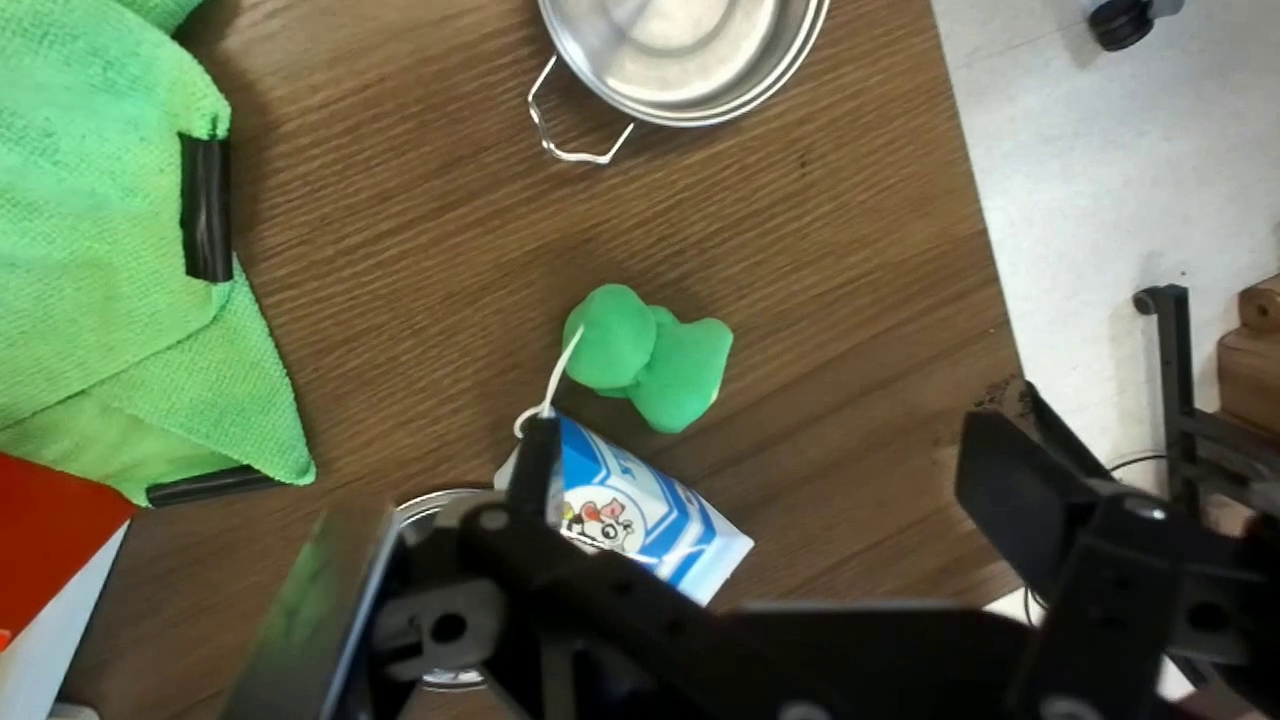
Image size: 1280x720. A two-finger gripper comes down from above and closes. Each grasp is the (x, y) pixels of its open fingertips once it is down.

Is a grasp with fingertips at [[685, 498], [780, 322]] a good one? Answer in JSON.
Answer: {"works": false, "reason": "misses"}

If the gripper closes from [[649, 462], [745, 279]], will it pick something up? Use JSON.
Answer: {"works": true}

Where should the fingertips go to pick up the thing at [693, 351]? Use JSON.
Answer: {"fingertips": [[600, 431], [680, 270]]}

